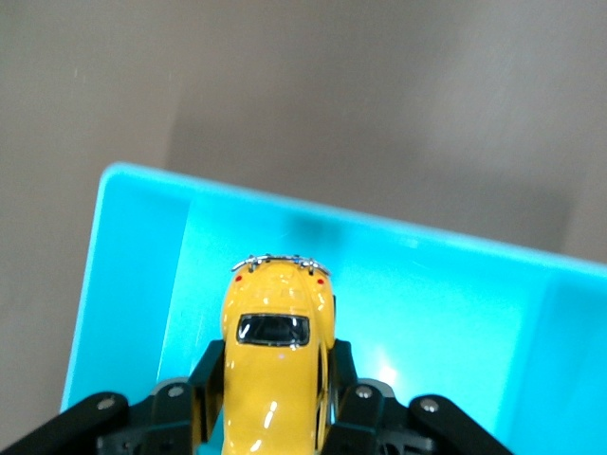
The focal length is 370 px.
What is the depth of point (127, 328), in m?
0.275
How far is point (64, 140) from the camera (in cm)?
34.5
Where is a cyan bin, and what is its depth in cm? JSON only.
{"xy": [491, 326], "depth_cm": 28.5}
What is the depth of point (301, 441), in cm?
12.5
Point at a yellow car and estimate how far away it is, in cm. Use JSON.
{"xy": [279, 307], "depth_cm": 13.2}
